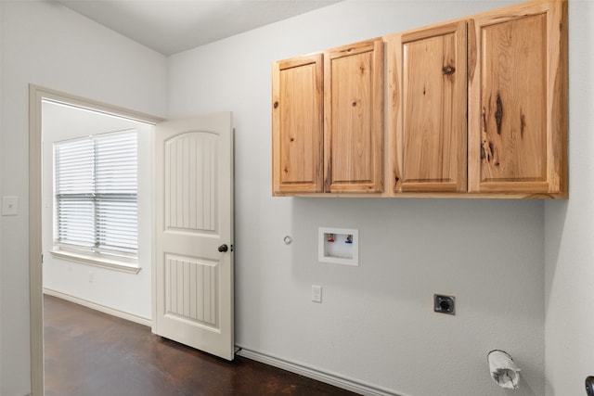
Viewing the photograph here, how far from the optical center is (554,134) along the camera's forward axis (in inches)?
48.1

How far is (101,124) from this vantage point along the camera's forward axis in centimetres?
350

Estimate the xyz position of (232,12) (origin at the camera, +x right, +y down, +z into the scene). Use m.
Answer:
(-0.49, -1.42, 2.18)

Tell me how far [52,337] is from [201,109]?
2.70 m

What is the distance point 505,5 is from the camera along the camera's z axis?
5.25ft

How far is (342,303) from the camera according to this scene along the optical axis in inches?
81.5

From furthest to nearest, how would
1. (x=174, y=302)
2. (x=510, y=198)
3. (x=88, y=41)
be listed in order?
(x=174, y=302)
(x=88, y=41)
(x=510, y=198)

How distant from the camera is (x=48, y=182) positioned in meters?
4.16

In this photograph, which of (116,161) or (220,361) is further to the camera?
(116,161)

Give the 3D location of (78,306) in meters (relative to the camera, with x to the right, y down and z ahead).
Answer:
(-2.80, 1.39, 3.64)

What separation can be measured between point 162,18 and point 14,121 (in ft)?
4.16

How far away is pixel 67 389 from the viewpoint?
6.73 feet

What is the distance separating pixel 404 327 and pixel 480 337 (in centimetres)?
42

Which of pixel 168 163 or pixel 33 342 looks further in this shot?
pixel 168 163

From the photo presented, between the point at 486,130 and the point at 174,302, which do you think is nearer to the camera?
the point at 486,130

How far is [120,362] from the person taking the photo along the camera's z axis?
7.84 ft

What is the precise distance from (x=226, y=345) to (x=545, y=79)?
270cm

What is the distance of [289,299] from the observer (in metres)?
2.29

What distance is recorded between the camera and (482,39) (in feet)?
4.44

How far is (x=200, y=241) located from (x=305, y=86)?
1614 mm

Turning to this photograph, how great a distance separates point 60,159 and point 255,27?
11.5ft

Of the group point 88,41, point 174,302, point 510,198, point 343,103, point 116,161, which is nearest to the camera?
point 510,198

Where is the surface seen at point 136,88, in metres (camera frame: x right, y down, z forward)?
(-1.46, -1.00, 2.60)
